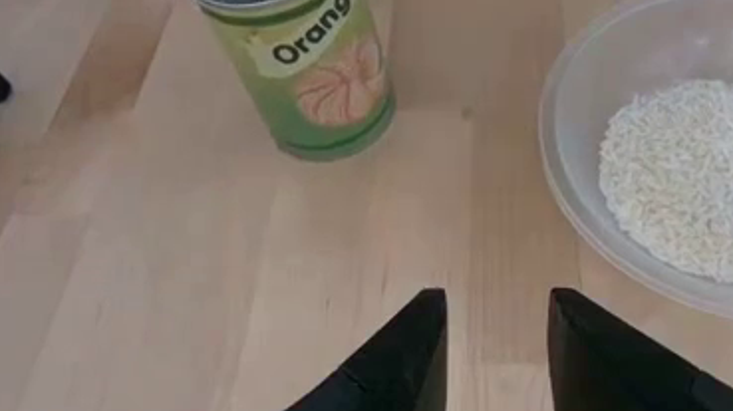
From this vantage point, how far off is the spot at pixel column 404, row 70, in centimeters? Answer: That's 34.2 centimeters.
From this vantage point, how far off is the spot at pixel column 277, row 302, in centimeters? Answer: That's 28.5 centimeters.
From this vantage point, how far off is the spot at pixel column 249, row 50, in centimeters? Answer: That's 26.2 centimeters.
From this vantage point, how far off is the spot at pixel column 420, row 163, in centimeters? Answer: That's 30.8 centimeters.
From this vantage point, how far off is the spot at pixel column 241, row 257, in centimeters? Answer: That's 30.1 centimeters.
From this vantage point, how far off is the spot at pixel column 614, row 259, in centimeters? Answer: That's 21.9 centimeters.
